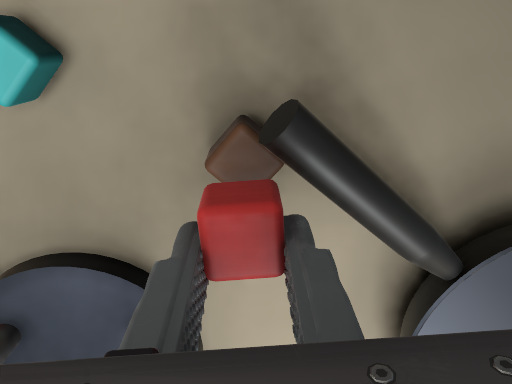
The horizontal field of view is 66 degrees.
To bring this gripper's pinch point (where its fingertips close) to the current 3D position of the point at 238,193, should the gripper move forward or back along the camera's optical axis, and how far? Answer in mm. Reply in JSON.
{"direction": "back", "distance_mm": 19}

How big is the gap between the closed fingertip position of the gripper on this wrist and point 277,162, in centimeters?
4.4

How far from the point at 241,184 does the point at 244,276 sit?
1.37 inches

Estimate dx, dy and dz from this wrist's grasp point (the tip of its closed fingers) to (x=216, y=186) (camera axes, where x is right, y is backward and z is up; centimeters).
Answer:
(-1.1, 1.1, 2.2)

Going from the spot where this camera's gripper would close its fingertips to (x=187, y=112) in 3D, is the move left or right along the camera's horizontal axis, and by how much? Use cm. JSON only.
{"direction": "left", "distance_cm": 3.1}

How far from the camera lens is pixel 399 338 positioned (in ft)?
0.241

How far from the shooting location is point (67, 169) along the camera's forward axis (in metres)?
0.217

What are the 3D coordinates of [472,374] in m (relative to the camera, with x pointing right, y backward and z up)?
(0.036, -0.065, -0.030)

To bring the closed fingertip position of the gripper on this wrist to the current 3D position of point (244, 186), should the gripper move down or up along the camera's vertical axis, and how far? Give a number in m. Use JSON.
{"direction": "up", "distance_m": 0.022}

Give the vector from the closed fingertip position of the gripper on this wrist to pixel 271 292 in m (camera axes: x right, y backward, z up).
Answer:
(0.014, -0.085, -0.043)

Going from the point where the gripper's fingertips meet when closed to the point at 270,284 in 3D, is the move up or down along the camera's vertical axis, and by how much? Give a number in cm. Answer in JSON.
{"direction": "down", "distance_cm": 3.8}

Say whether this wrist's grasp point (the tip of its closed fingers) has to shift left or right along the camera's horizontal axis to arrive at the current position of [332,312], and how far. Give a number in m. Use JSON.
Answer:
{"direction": "right", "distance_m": 0.024}

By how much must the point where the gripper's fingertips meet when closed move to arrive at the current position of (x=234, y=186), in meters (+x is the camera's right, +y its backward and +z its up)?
(-0.004, 0.012, 0.022)

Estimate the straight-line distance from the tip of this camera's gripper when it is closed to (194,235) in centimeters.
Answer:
2.4

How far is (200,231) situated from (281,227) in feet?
0.092

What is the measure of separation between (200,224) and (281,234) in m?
0.028

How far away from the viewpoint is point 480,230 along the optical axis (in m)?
0.234

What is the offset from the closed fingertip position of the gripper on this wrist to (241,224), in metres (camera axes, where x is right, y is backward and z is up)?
(0.000, 0.029, 0.009)

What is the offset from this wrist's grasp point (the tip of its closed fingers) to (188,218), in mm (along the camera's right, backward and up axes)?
(-35, -66, 4)

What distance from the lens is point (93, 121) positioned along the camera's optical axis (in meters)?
0.208
